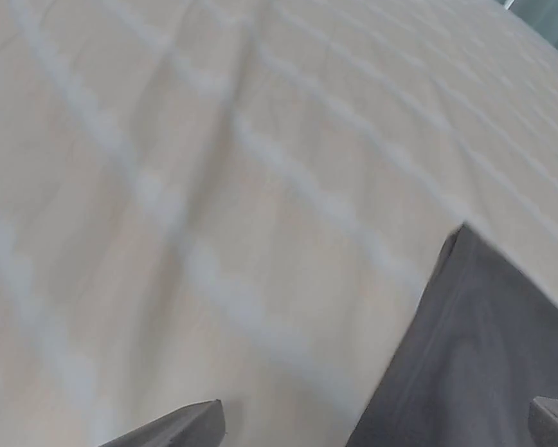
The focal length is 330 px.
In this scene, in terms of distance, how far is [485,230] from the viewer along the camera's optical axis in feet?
0.671

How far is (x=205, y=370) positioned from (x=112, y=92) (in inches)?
6.99

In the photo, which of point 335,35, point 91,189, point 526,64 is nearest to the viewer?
point 91,189

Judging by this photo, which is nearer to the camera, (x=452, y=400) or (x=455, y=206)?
(x=452, y=400)

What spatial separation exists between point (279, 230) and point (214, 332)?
0.061m

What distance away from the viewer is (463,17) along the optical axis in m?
0.499

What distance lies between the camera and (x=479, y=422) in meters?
0.123

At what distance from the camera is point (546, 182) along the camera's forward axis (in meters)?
0.261

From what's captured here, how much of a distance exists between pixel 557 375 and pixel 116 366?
232 mm

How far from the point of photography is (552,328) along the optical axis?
159mm

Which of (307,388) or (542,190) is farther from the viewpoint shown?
(542,190)

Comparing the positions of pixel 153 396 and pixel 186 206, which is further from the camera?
pixel 186 206

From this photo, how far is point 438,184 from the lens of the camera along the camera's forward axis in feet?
0.719

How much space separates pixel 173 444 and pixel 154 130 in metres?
0.165

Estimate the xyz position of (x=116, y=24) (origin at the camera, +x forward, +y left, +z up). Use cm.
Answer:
(25.1, 14.0, 15.9)

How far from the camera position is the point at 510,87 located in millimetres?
368

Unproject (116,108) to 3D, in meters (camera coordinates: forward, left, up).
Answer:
(0.199, 0.101, 0.069)

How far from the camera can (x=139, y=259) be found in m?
0.150

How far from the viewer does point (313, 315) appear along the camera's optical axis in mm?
152

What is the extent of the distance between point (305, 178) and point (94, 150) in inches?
4.67

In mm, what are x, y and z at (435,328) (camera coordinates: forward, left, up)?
(150, -77, -54)

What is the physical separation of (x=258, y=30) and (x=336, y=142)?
0.465 ft

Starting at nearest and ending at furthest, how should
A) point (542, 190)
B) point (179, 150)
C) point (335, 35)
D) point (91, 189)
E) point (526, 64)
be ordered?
point (91, 189)
point (179, 150)
point (542, 190)
point (335, 35)
point (526, 64)
